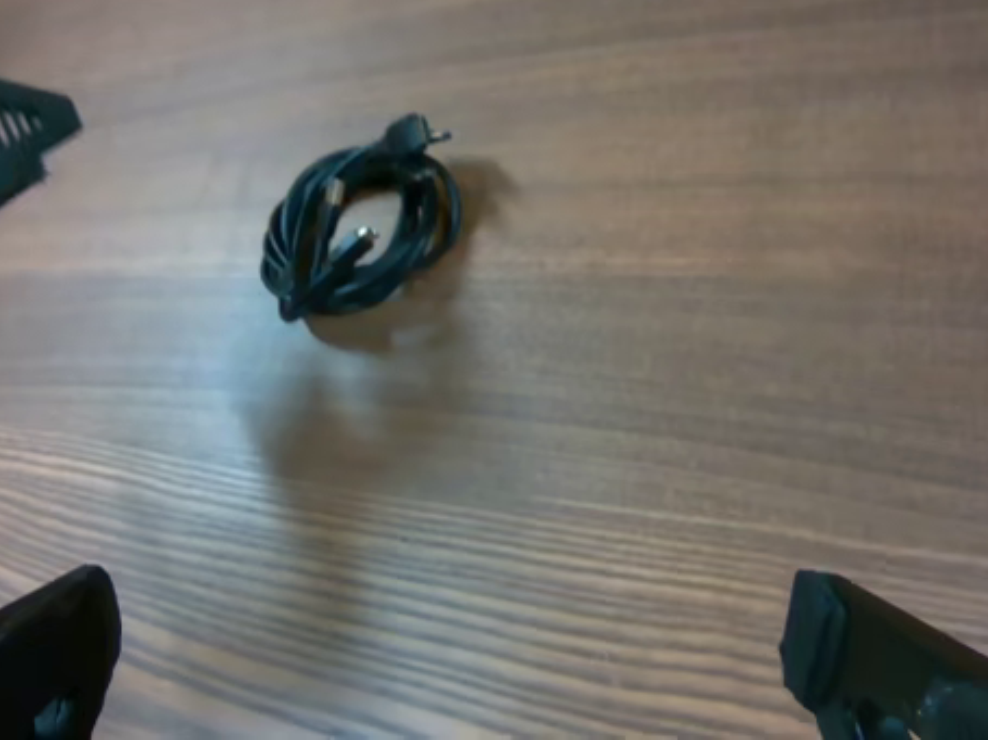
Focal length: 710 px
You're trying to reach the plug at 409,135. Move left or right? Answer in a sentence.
Aligning the TCP with the plug at 409,135 requires a shift to the left.

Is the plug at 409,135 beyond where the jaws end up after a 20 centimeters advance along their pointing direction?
yes

